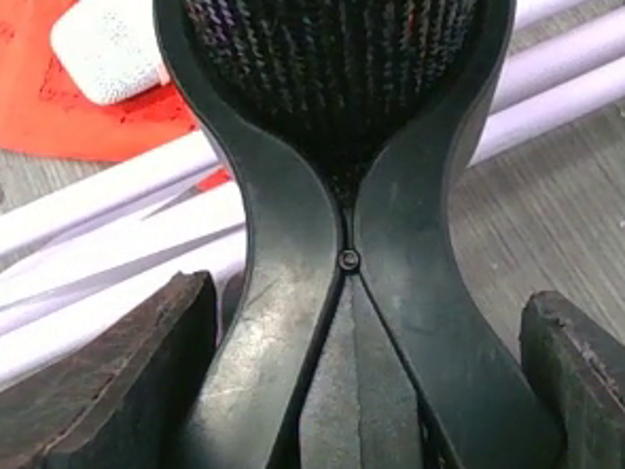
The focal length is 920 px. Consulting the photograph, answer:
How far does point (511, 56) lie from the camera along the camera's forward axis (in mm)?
334

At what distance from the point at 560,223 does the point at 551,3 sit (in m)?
0.09

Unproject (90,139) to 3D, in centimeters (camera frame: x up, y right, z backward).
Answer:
(4.1, -9.5, -40.2)

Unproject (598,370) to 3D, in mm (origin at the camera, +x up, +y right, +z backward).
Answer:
(-16, 33, -105)

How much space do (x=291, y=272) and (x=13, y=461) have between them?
0.158 ft

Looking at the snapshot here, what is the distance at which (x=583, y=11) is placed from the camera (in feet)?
1.27

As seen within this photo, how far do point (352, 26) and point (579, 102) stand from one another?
0.24 metres

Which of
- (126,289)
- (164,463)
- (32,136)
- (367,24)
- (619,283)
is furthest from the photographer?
(32,136)

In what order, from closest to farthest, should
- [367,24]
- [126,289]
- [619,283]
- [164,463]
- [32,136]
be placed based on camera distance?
[367,24] → [164,463] → [126,289] → [619,283] → [32,136]

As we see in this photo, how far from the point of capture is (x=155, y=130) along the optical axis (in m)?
0.40

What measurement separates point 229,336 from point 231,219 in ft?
0.60

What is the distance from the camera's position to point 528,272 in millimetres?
353

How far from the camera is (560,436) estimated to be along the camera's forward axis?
11.6 cm

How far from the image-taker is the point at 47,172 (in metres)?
0.40

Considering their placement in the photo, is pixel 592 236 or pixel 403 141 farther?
pixel 592 236

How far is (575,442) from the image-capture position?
0.358ft

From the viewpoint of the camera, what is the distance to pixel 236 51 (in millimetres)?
110

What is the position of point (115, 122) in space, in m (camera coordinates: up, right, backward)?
(0.049, -0.084, -0.401)

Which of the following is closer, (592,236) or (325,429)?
(325,429)

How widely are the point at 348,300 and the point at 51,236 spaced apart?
21.9 cm

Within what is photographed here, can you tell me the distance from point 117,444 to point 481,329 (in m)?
0.05

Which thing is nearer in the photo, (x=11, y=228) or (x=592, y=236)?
(x=11, y=228)

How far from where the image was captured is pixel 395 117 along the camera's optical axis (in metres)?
0.12
